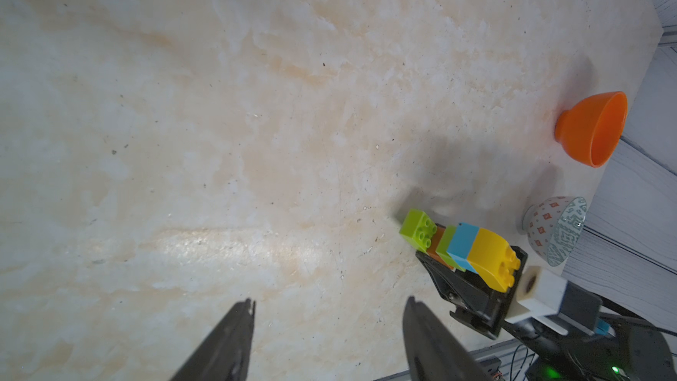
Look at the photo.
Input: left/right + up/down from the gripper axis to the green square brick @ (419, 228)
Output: 110 millimeters right and 105 millimeters down
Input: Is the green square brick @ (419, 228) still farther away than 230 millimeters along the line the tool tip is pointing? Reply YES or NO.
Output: NO
